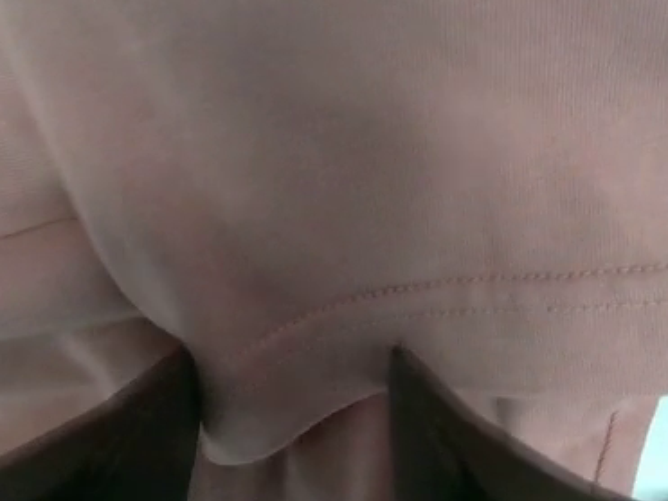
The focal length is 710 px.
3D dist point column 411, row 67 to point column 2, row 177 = 7.6 cm
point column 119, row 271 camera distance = 13.2 cm
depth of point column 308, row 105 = 12.2 cm
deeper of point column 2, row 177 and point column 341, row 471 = point column 341, row 471
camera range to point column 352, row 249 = 13.1 cm
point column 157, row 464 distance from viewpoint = 10.8 cm
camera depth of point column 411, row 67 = 11.9 cm
